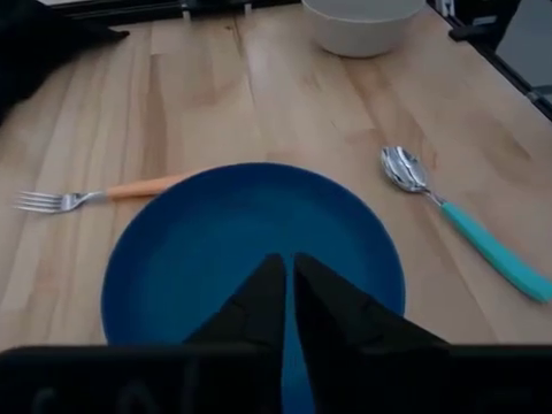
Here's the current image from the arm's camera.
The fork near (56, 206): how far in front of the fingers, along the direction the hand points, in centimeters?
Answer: Roughly 24.0 centimeters ahead of the tips.
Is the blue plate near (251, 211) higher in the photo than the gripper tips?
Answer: Yes.
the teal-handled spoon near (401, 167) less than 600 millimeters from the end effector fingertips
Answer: Yes
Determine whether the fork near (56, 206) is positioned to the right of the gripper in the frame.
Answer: No
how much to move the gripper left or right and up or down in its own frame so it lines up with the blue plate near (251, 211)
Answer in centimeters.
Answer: You'd move 1.7 centimeters to the left and 5.5 centimeters down.
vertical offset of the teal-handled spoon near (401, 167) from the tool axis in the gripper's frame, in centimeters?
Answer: The gripper should go 2.9 centimeters down.
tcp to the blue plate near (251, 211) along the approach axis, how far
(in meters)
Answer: Looks like 0.207 meters.
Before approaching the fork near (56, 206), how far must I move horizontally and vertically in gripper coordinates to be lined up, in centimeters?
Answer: Aligning the claw with the fork near (56, 206) in gripper coordinates takes 20.5 centimeters to the left and 6.3 centimeters down.
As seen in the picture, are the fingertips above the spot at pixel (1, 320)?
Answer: Yes.
